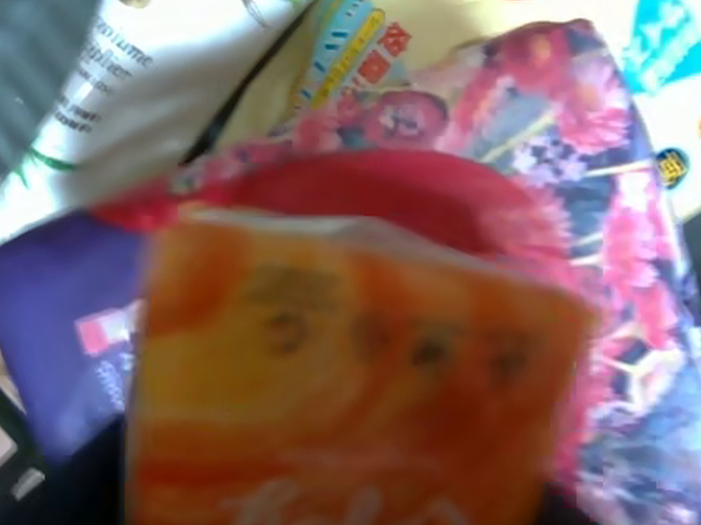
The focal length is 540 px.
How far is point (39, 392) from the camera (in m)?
0.099
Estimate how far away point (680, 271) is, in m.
0.084
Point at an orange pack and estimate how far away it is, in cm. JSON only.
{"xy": [359, 359], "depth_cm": 6.1}
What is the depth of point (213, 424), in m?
0.062
